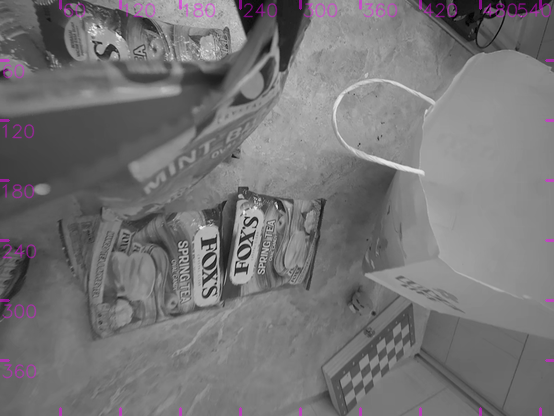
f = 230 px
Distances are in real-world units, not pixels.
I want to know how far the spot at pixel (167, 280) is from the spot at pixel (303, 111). ~10.6 in
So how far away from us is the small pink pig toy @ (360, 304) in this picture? ~17.9 in
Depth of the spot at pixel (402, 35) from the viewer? ~15.2 in
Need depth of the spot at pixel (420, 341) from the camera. ~26.6 in
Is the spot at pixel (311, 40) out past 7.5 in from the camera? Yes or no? yes
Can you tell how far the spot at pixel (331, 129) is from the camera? ~14.3 in
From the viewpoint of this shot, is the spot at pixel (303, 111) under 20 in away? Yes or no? yes
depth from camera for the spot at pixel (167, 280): ~10.4 in
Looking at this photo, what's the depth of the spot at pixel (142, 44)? ~8.0 in
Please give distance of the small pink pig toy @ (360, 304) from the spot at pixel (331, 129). ~12.1 in
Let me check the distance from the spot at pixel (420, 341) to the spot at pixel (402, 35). ~27.8 in
